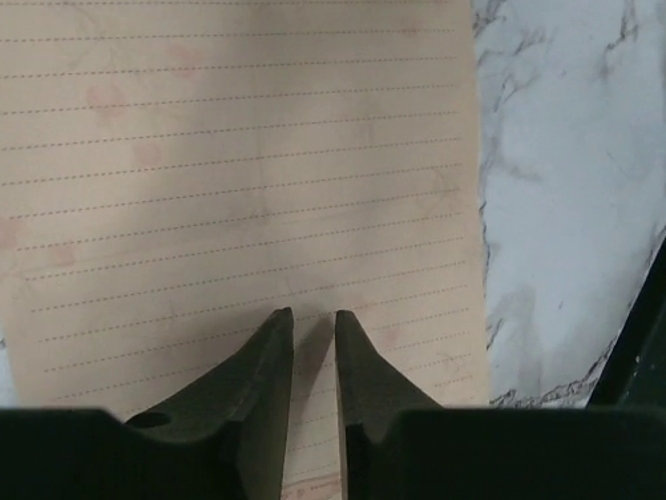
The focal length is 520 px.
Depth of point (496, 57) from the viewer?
16.7 cm
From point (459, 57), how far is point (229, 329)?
10.8 cm
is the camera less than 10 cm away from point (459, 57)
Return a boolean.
False
